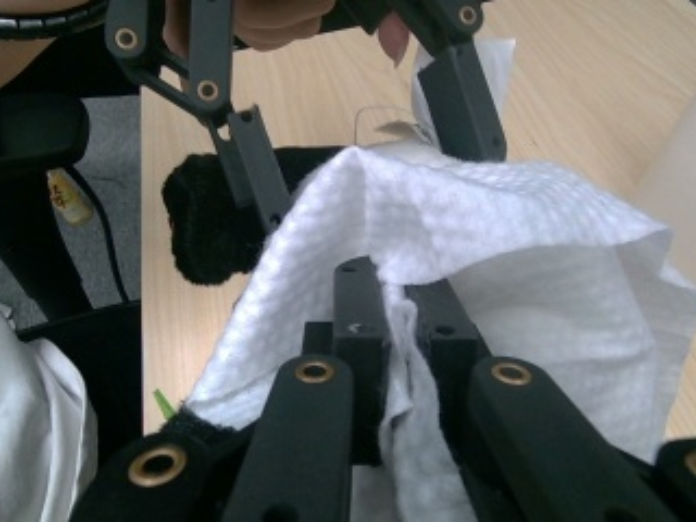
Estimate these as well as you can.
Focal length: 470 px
1. What distance is there between the white textured paper towel seen at (507, 251) and the spot at (42, 246) in mm?
Approximately 533 mm.
2. does the camera sit more than 300 mm from the spot at (307, 57)
Yes.
3. Work out how far the spot at (431, 457) is from the spot at (583, 379). Report lengths in mm.
My estimate is 53 mm.
4. What depth does the camera see the white textured paper towel seen at (507, 251) at in mm?
Roughly 95 mm from the viewpoint.
5. the spot at (547, 401) further from lens than the spot at (42, 246)
No.
6. what is distance of the spot at (505, 179) to the camera
Report lengths in mm.
129 mm from the camera.
7. Check whether the distance from the camera to the spot at (431, 246) exceeds 53 mm.
Yes.
8. Looking at this photo, what's the depth of the spot at (583, 379) in mm?
The camera is 110 mm from the spot at (583, 379).
